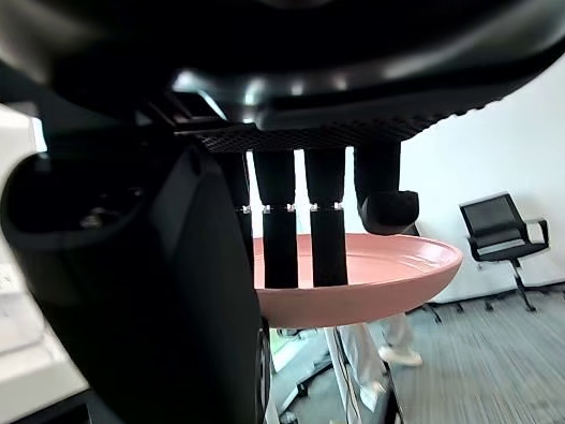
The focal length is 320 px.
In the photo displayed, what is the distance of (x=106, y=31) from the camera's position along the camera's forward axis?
0.043 metres

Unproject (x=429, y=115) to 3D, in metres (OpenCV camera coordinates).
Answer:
(0.028, -0.018, 0.060)

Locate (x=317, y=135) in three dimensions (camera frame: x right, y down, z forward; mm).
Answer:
(8, -17, 74)

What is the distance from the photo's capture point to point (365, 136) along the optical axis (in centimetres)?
7.8

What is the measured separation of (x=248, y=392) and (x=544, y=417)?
1.615 metres

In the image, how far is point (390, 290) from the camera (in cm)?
10.2

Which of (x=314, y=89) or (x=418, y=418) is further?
(x=418, y=418)

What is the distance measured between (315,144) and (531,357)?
198.8 centimetres

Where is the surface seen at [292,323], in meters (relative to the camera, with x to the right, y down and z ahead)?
(0.003, 0.036, 0.102)

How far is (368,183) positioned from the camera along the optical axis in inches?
4.40

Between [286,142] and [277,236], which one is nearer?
[286,142]

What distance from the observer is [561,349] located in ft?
4.754

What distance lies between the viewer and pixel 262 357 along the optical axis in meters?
0.079

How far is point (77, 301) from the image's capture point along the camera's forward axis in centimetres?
4.5

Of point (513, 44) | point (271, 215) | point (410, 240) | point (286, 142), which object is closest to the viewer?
point (513, 44)

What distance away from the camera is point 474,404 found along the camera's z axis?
4.265 feet

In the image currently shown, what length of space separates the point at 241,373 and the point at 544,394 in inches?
68.47

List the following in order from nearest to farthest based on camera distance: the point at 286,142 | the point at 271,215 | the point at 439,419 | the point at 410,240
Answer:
the point at 286,142
the point at 271,215
the point at 410,240
the point at 439,419

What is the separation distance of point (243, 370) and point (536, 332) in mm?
2235

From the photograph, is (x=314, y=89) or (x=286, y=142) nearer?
(x=314, y=89)

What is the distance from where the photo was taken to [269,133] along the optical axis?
0.070 metres

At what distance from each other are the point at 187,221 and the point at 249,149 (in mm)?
36

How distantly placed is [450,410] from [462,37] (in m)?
1.695
